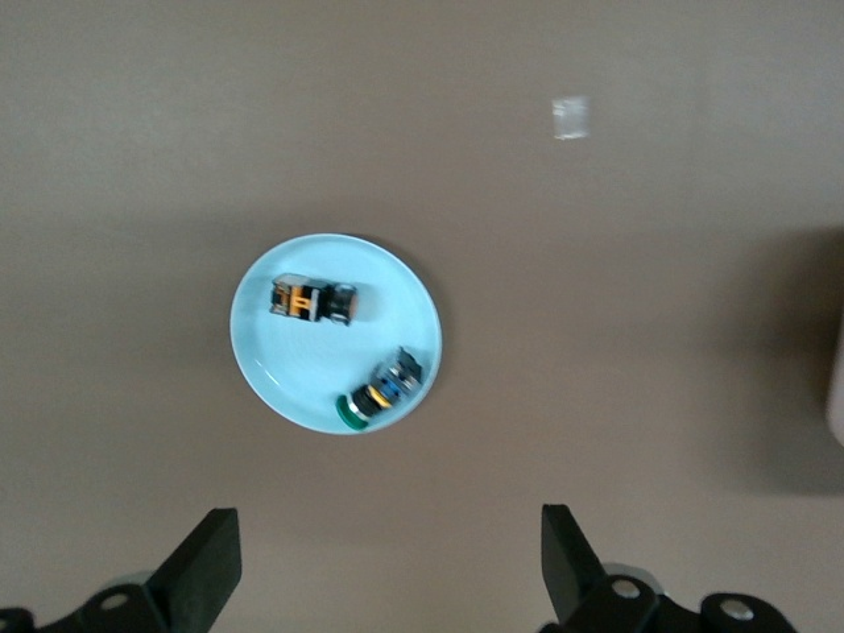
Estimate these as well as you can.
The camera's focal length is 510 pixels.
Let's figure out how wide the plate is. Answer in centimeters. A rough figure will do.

19 cm

